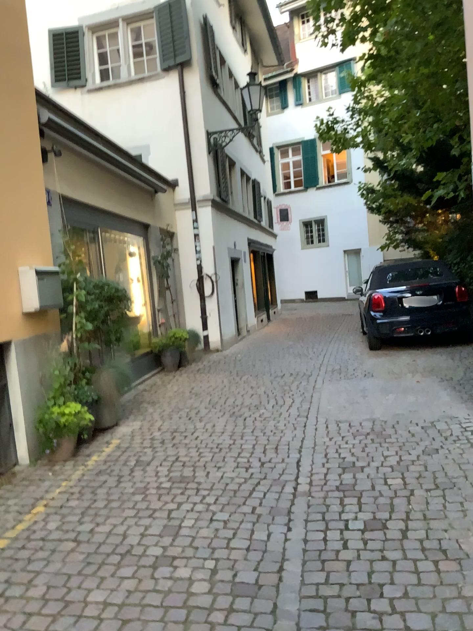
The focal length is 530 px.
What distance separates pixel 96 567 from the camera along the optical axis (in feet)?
8.46

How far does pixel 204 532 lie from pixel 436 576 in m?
1.18

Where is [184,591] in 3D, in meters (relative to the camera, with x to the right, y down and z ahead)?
(-0.22, 1.24, 2.31)

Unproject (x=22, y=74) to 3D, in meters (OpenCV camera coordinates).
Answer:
(-1.78, -1.95, 4.39)

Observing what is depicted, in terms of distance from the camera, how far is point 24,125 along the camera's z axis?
4.36m

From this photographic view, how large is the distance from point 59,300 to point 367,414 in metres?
2.96

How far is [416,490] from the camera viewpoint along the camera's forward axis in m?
3.13

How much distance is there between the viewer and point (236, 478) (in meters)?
3.60

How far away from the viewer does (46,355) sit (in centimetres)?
439

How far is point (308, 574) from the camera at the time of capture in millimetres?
2377

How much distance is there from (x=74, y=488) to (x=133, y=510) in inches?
25.7

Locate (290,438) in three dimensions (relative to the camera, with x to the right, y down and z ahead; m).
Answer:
(0.46, 1.09, 4.40)

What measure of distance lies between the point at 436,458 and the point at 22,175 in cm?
384

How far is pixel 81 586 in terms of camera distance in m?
2.42

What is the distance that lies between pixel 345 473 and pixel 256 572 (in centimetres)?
127

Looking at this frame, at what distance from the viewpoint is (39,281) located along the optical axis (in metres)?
4.36

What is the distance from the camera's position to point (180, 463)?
3.98 metres
